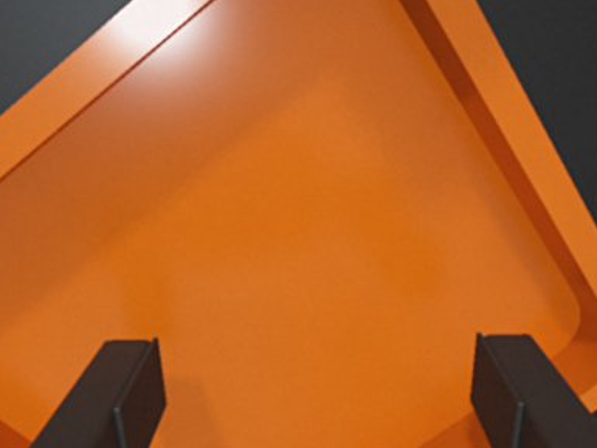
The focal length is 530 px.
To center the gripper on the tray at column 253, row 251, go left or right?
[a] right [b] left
b
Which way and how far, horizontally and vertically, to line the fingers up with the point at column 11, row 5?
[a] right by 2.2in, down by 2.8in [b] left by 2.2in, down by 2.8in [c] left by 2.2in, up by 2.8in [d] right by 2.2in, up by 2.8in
c
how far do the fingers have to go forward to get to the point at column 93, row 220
0.3in.
